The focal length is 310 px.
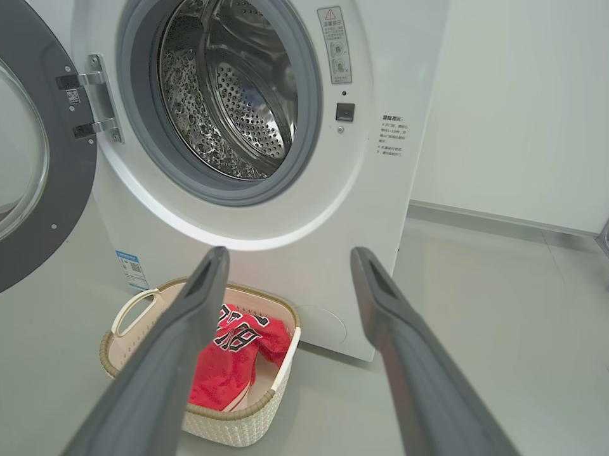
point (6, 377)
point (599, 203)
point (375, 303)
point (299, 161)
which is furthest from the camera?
point (599, 203)

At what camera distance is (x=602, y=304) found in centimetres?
77.3

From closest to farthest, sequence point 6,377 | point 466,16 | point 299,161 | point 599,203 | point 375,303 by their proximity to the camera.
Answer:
point 375,303, point 299,161, point 6,377, point 466,16, point 599,203

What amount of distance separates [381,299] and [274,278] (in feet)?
1.51

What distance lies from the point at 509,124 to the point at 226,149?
0.72 m

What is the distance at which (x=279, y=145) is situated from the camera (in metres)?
0.79

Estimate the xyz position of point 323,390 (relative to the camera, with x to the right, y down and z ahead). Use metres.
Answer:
(0.032, 0.284, 0.549)

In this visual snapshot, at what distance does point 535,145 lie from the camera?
835 mm

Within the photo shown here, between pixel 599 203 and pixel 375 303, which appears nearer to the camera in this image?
pixel 375 303

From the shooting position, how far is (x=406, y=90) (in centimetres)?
32.8

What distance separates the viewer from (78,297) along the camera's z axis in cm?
69.6

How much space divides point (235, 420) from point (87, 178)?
0.41m

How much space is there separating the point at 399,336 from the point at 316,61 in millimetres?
354

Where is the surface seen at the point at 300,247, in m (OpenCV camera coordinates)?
(-0.008, 0.030, 0.473)

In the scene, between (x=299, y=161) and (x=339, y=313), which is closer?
(x=299, y=161)

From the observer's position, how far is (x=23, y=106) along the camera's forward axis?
340mm

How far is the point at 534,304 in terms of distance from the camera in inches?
30.19

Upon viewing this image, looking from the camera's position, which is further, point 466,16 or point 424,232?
point 424,232

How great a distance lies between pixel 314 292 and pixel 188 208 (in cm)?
26.1

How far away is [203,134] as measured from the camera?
28.79 inches

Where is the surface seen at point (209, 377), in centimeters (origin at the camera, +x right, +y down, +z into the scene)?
(-14.1, 22.0, 44.6)

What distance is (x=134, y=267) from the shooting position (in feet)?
2.11

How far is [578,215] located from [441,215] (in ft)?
1.14
